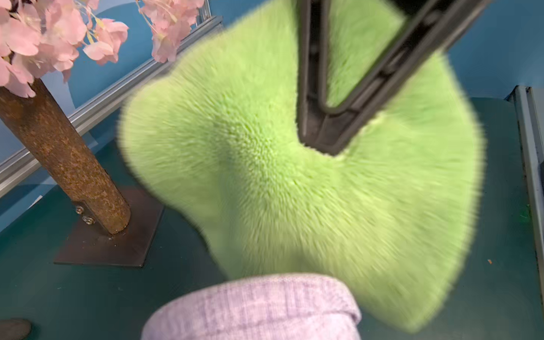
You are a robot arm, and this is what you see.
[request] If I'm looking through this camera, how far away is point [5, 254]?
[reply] 34.1 centimetres.
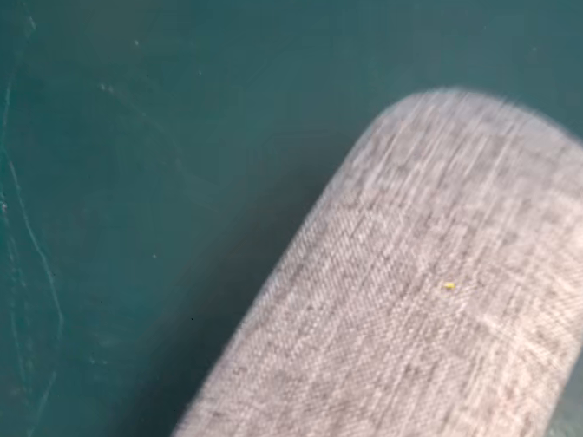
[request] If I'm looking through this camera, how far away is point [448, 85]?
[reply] 17.5 centimetres.
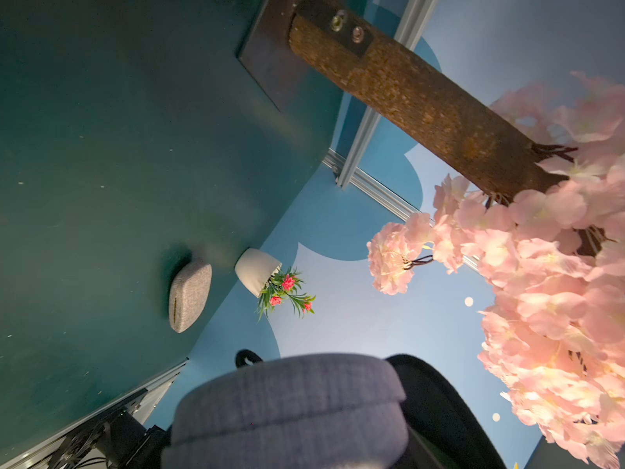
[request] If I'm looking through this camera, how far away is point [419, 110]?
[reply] 24.7 centimetres.
